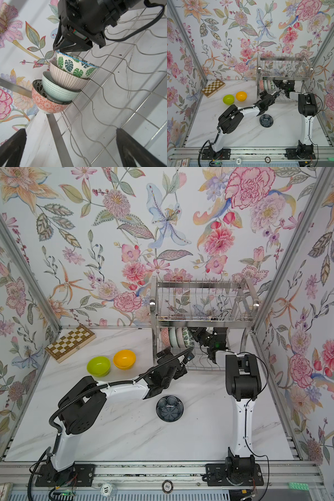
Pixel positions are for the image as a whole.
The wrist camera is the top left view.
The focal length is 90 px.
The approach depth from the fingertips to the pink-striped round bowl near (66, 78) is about 128 mm.
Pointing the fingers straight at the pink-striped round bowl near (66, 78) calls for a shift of 8 mm left and 0 mm up.
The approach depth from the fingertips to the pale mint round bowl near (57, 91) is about 119 mm.
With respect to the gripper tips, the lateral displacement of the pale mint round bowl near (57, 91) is 28 mm left.
